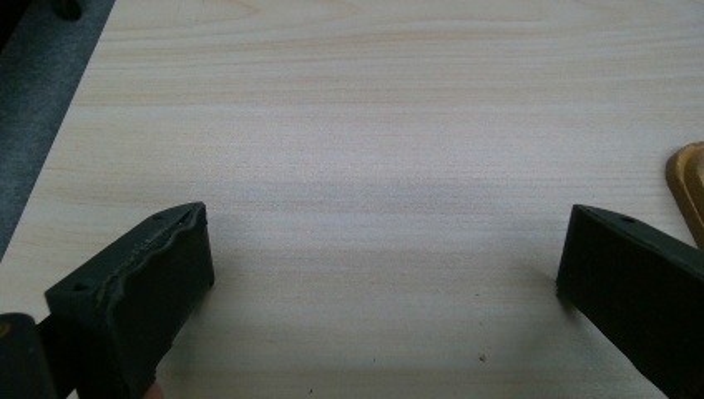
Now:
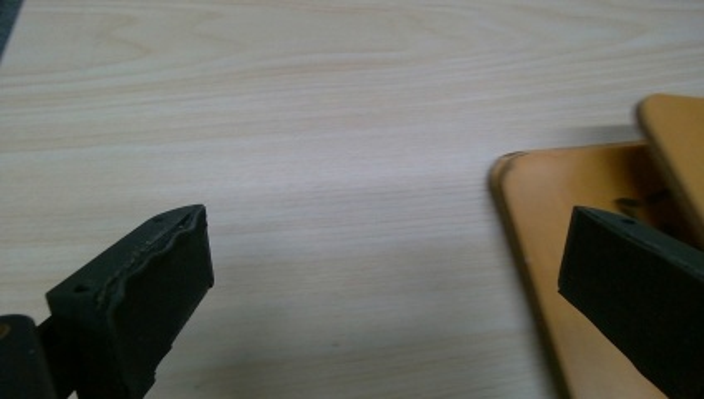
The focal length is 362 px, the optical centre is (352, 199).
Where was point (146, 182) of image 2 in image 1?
[252, 146]
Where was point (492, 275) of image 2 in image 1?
hidden
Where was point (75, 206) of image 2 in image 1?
[175, 168]
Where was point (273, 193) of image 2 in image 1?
[395, 170]
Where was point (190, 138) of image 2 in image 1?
[300, 103]
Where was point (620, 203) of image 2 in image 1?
out of view
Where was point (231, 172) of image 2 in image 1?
[347, 142]
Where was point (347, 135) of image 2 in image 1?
[481, 110]
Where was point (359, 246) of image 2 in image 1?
[502, 241]
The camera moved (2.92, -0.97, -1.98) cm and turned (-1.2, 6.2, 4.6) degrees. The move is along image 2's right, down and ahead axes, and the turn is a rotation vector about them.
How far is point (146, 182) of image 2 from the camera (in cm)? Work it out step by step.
Match in image 1: (252, 146)
Lens distortion: small
With the camera's turn undone = (252, 146) rotated by (1.2, -6.2, -4.6) degrees = (204, 146)
Disparity in x = 204 − 146 = 58 px
Pixels from centre = 204 − 352 = -148 px
Depth = (focal length × move right − pixels from centre × move ahead) ÷ disparity = (362 × 2.92 − (-148) × (-1.98)) ÷ 58 = (1057.04 − 293.04) ÷ 58 = 764 ÷ 58 = 13.2 cm
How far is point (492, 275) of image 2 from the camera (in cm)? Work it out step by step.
Match in image 1: hidden, so can't triangulate
Depth ≈ 12.3 cm
